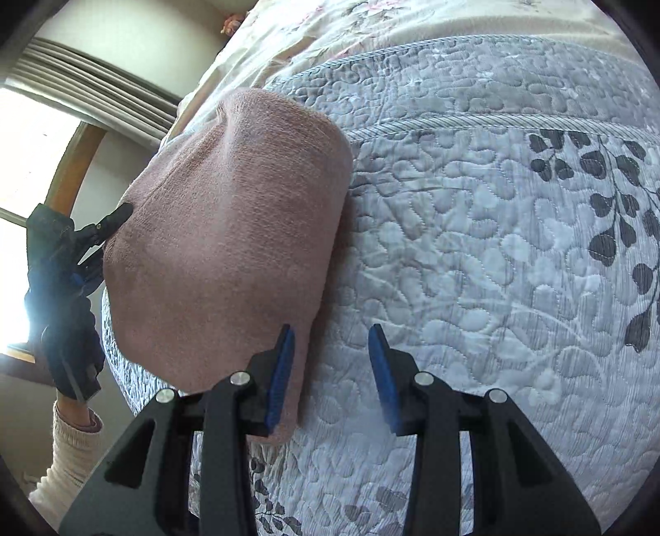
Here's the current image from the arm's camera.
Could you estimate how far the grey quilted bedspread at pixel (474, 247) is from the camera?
154mm.
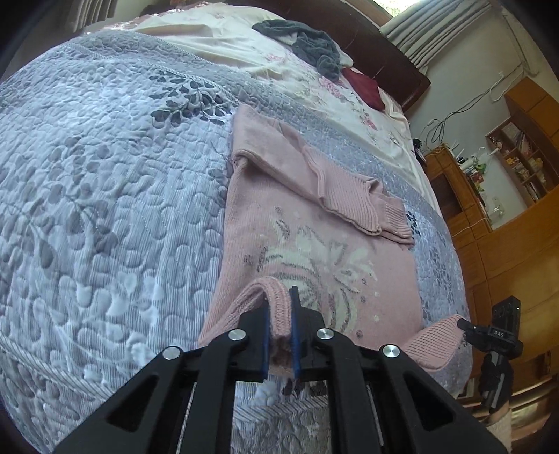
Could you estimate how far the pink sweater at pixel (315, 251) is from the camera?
280mm.
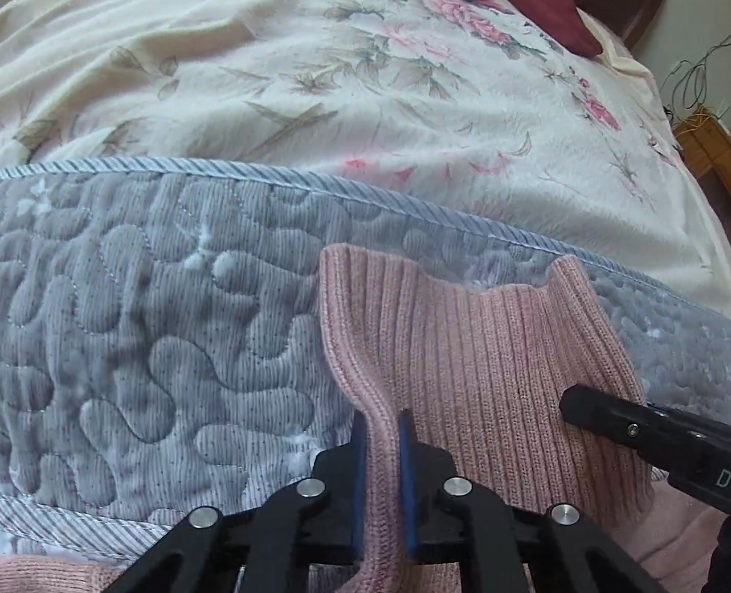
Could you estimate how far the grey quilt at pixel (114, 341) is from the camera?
99mm.
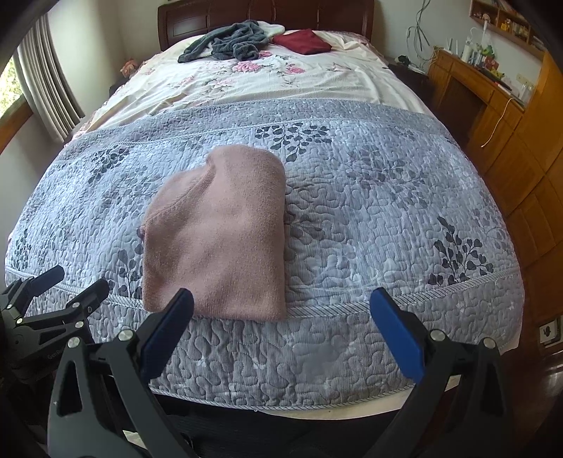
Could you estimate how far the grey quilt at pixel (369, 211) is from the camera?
377mm.
